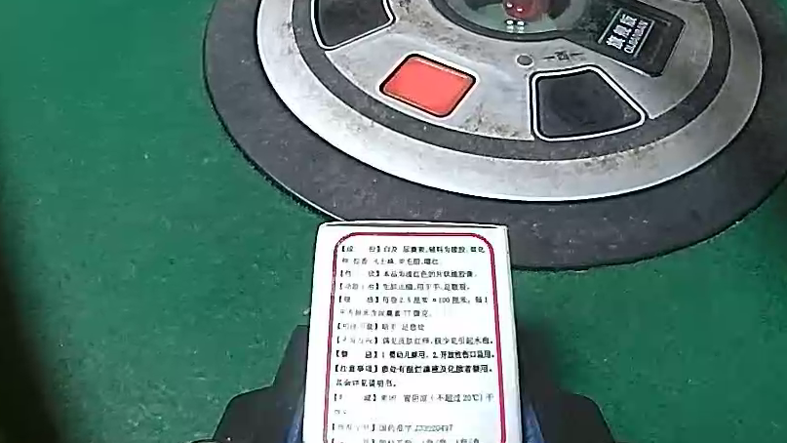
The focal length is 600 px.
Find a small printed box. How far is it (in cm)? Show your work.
Position in the image: (413, 361)
Edges: (308, 356), (516, 356)
Apparent size = 516 - 308 = 208 px
Real size: about 3.3 cm
Depth = focal length * real size / apparent size = 600 * 3.3 / 208 = 9.5 cm
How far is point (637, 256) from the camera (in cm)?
14.7
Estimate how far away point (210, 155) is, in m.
0.174
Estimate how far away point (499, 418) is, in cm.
8.8
